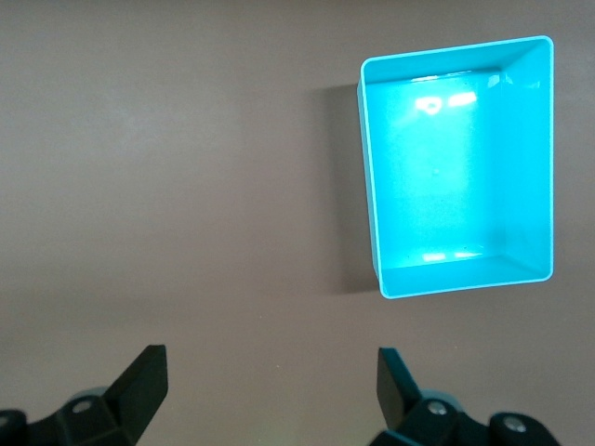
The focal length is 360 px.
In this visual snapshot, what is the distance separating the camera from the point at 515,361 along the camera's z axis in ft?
2.06

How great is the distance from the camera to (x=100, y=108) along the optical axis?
563 millimetres

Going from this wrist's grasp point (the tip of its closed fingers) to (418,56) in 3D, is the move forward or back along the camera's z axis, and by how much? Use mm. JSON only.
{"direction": "forward", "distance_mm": 288}

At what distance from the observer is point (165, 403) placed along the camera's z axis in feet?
2.12

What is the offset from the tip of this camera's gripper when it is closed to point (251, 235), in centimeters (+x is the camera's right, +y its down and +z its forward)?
(-6.9, -4.2, 43.0)

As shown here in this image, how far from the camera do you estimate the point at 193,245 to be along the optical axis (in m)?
0.60

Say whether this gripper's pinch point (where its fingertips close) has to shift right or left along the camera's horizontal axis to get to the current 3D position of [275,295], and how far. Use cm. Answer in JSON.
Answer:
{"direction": "left", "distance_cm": 3.0}

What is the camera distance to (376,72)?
1.651ft

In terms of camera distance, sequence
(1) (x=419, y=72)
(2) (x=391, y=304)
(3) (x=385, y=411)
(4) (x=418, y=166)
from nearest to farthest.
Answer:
(3) (x=385, y=411) < (1) (x=419, y=72) < (4) (x=418, y=166) < (2) (x=391, y=304)

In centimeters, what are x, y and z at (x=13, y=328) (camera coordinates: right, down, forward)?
(-50.2, 18.2, 62.5)

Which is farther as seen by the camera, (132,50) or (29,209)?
(29,209)

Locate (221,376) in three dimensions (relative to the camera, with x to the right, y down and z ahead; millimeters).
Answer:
(-139, 271, 636)

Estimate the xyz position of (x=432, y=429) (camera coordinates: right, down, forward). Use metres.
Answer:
(0.035, 0.055, 0.095)

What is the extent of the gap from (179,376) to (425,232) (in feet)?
1.62

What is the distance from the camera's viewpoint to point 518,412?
2.106ft

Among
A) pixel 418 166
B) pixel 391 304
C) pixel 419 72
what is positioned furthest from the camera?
pixel 391 304

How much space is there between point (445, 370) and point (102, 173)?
2.205 feet

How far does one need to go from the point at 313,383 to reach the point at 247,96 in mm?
500

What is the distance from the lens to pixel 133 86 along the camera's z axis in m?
0.56

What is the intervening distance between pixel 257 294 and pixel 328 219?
0.17m

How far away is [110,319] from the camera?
62.1 centimetres

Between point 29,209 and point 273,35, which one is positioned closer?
point 273,35

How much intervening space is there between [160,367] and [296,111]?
0.48 m

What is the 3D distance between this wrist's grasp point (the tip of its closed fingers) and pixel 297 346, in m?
0.49

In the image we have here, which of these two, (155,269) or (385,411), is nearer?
(385,411)

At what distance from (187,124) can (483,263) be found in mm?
521

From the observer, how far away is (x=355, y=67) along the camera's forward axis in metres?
0.55
